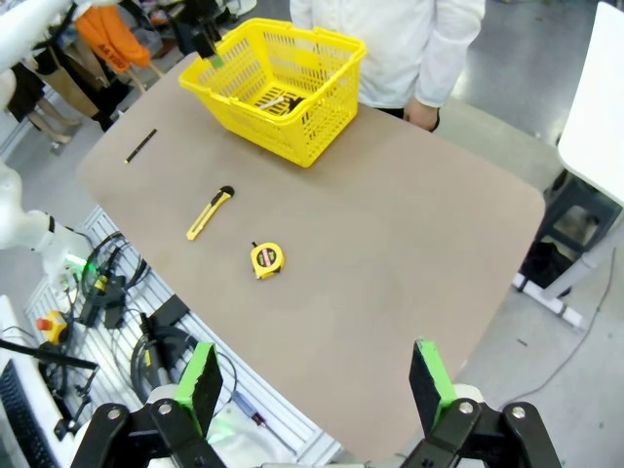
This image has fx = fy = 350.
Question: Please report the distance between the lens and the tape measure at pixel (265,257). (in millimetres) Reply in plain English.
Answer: Close to 646 millimetres.

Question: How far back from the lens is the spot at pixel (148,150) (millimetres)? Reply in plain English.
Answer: That's 895 millimetres.

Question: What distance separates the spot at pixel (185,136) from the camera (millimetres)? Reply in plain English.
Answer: Maybe 879 millimetres.

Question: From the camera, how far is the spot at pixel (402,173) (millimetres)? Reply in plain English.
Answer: Roughly 687 millimetres from the viewpoint.

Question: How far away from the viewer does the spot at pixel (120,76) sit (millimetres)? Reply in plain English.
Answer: Maybe 2764 millimetres.

